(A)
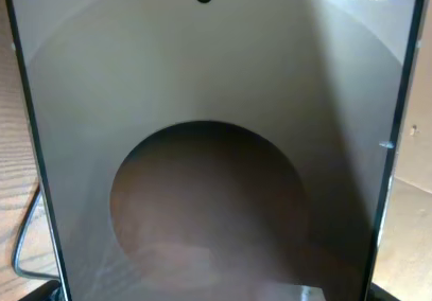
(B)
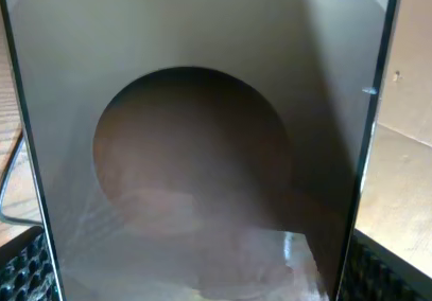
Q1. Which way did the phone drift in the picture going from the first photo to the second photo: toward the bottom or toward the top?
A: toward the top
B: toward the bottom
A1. A

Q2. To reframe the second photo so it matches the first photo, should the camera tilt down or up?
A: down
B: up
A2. B

